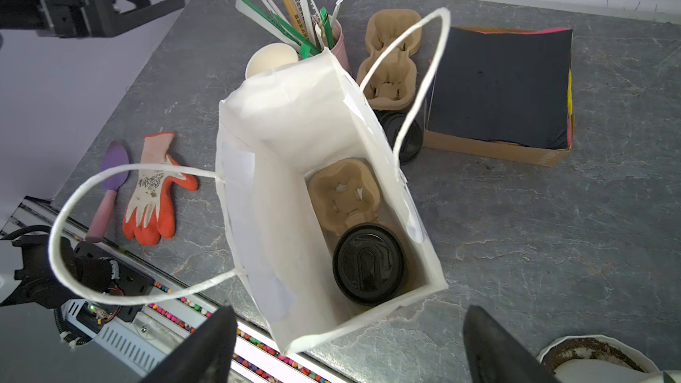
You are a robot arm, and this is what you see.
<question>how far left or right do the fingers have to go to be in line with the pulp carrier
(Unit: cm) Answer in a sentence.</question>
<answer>The TCP must translate sideways to align with the pulp carrier, by 0.4 cm to the left.</answer>
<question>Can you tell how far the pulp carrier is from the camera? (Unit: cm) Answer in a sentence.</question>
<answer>Seen from the camera, the pulp carrier lies at a depth of 45.1 cm.</answer>
